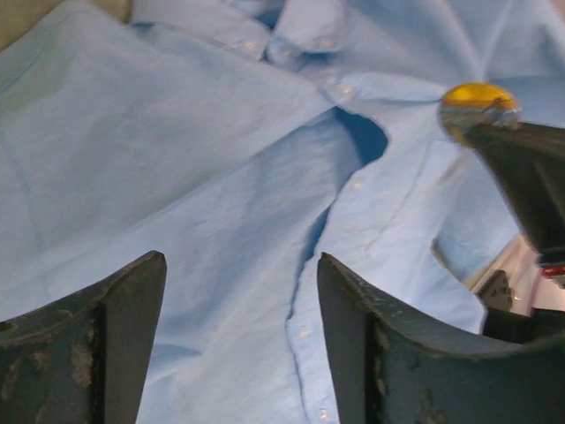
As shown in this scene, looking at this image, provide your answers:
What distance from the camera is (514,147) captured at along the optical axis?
213 millimetres

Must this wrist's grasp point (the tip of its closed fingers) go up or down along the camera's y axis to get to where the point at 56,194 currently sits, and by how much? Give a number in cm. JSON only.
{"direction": "up", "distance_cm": 3.0}

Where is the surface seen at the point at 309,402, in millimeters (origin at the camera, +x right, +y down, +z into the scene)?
(25, 179, 359)

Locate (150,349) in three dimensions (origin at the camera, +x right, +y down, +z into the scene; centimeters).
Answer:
(-4.6, 4.8, 12.9)

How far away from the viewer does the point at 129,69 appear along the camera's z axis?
0.805 ft

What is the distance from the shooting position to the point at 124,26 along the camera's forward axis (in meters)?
0.25

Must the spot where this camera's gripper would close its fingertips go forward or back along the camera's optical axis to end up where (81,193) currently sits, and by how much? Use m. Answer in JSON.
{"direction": "forward", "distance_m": 0.100}

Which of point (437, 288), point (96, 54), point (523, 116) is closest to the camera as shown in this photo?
point (96, 54)

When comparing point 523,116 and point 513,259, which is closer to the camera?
point 523,116

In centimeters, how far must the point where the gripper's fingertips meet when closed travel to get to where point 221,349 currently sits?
19.4

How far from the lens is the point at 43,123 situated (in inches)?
9.37

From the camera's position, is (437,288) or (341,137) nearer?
(341,137)

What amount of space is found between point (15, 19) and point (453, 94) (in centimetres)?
27.2

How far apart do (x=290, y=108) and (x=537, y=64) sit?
25.2 centimetres

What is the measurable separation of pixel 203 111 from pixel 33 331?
7.74 inches

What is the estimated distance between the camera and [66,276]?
244 millimetres

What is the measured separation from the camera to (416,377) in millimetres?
62

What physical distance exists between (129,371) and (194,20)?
23.5 cm

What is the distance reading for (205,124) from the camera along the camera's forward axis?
0.24 meters

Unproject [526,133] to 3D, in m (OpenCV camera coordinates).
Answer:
(0.130, -0.042, 0.212)

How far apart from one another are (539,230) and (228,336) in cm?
23.2

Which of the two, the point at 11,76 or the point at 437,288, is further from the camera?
the point at 437,288

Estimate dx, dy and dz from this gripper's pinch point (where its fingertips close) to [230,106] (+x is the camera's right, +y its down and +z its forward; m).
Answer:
(-0.016, -0.086, 0.094)

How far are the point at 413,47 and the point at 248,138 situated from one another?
179 millimetres

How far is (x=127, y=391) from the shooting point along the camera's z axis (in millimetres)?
106

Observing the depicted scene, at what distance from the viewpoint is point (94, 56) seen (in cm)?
24.8

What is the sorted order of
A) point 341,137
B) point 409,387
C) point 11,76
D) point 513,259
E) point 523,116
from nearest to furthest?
point 409,387 < point 11,76 < point 341,137 < point 523,116 < point 513,259
